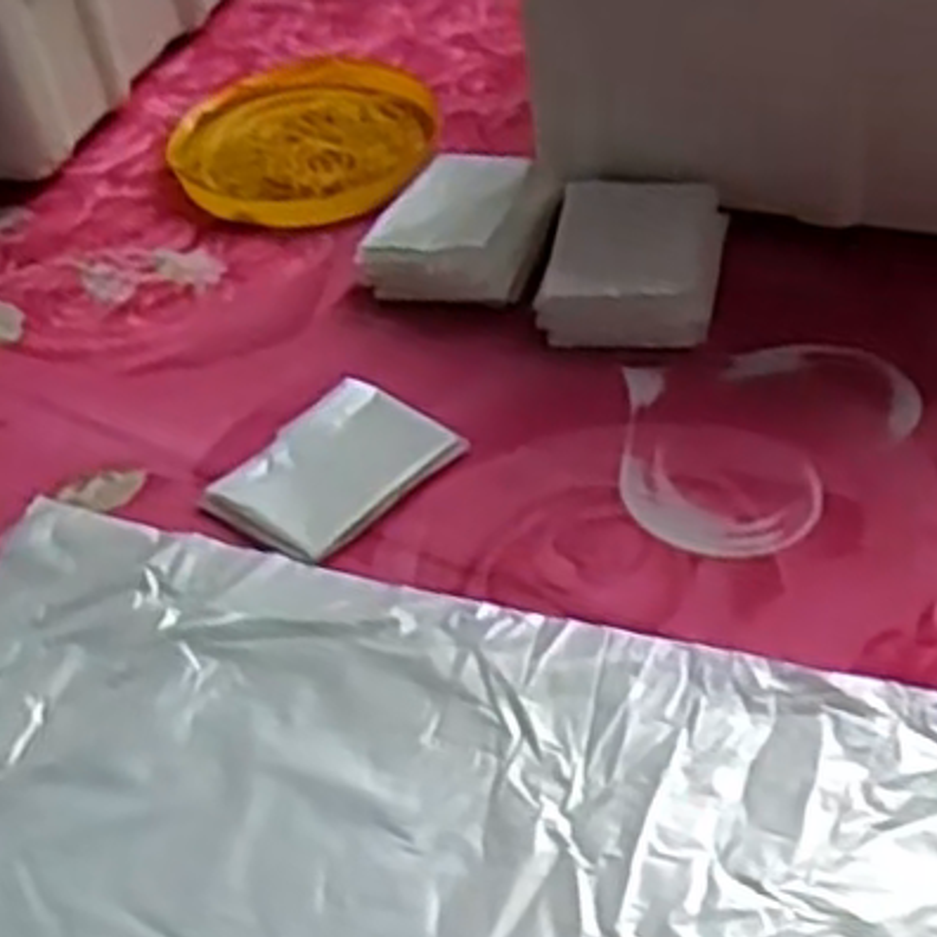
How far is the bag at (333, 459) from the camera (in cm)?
56.8
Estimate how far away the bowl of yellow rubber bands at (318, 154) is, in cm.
74.9
